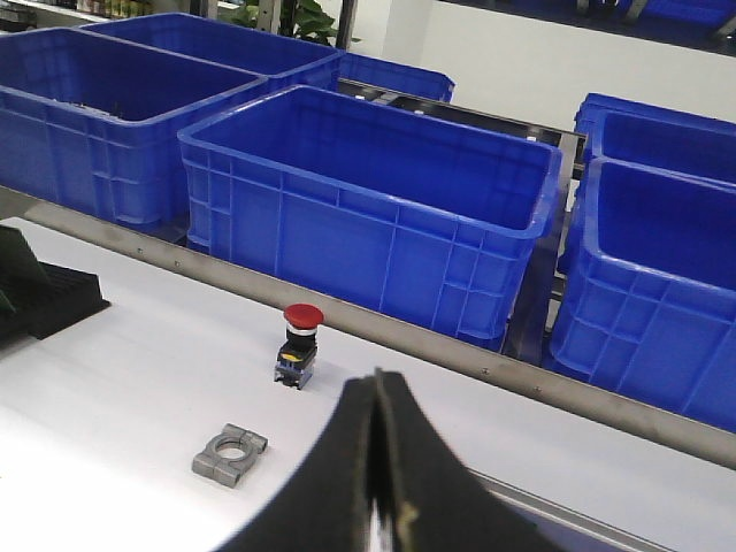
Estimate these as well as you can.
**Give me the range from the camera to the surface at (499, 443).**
about 54.2 centimetres

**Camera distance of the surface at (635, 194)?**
about 80.1 centimetres

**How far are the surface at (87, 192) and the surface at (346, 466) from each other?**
about 77.1 centimetres

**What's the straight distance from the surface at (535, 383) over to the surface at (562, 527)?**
about 18.5 centimetres

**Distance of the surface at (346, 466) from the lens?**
about 8.0 centimetres

